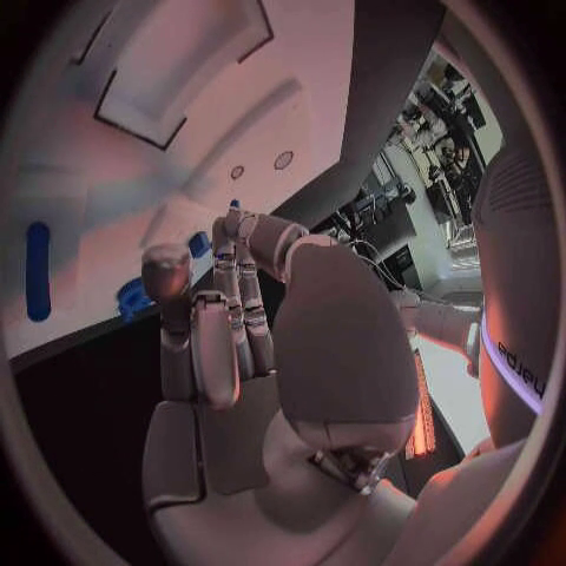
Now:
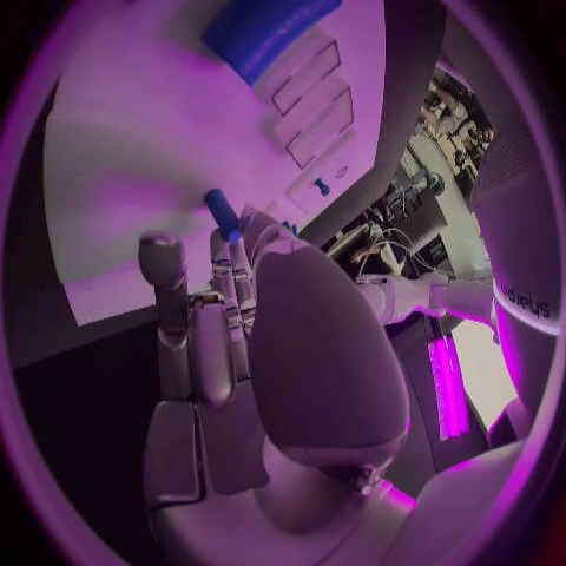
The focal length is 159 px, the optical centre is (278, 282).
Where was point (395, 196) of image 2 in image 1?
[365, 202]
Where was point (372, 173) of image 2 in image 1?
[337, 171]
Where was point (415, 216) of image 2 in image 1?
[384, 224]
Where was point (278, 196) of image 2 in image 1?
[170, 199]
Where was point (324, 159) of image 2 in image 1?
[241, 134]
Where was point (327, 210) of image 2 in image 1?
[275, 214]
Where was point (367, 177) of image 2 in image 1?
[331, 175]
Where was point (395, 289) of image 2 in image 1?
hidden
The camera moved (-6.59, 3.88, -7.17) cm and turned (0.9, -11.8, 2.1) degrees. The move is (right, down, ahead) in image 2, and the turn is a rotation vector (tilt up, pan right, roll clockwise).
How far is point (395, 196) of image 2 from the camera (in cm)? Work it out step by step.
Same point in image 1: (365, 202)
Lens distortion: too large to triangulate
Depth ≈ 104.4 cm
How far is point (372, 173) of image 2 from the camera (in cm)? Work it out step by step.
Same point in image 1: (337, 171)
Lens distortion: too large to triangulate
Depth ≈ 30.4 cm
